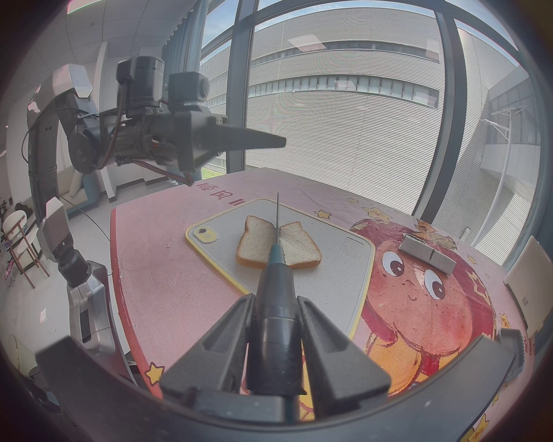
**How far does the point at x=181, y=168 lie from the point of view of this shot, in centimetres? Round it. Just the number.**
12

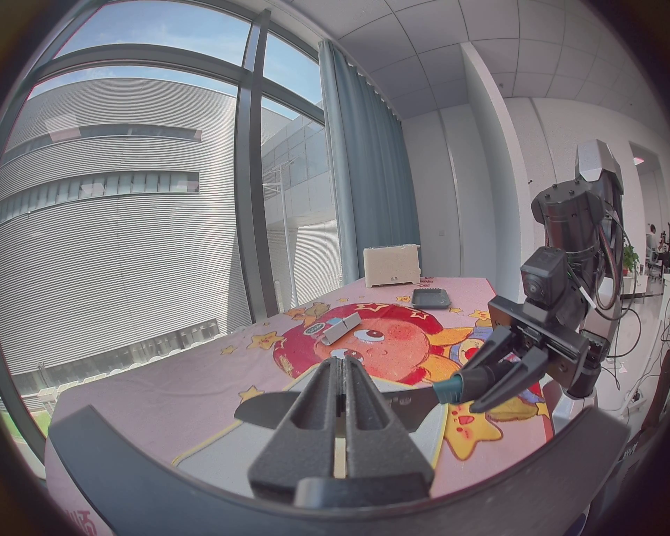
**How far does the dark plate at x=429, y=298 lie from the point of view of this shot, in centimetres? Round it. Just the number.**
50

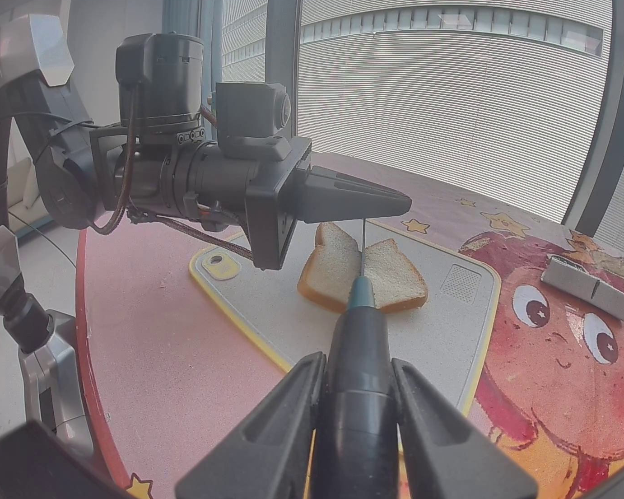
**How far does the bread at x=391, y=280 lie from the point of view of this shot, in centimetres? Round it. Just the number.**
18

